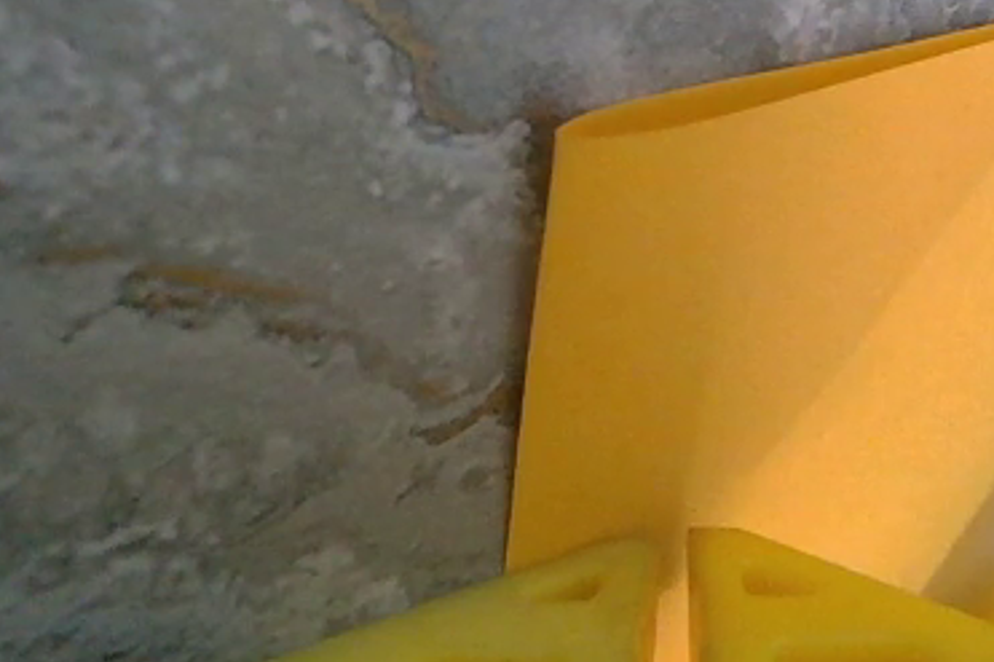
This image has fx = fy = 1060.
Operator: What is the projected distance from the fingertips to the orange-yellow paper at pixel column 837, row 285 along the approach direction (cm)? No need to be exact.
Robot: 1 cm.
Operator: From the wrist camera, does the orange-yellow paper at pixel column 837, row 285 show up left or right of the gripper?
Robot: Right.
